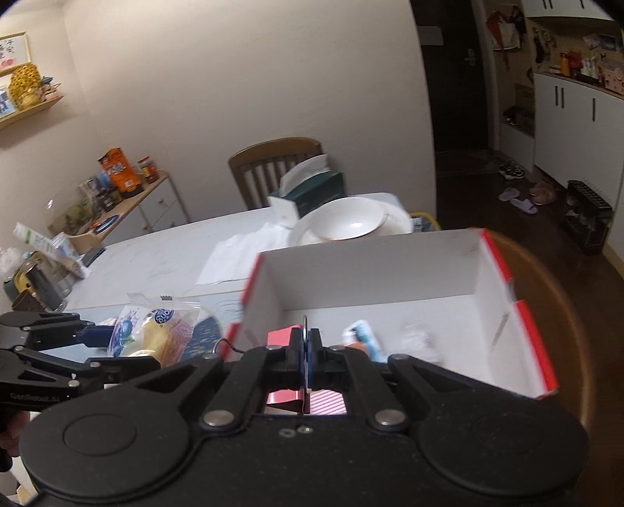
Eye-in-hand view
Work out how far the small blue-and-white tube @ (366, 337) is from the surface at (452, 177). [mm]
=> The distance is about 2393 millimetres.
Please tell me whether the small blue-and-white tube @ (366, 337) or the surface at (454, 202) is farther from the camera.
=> It's the surface at (454, 202).
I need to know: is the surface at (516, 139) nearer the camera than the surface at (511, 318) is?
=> no
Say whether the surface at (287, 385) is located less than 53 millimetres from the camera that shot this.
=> no
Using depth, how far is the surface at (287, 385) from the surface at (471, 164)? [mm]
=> 2865 millimetres
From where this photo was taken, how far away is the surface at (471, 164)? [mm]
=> It's about 2283 millimetres away.
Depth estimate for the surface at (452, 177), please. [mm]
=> Its depth is about 2210 millimetres.
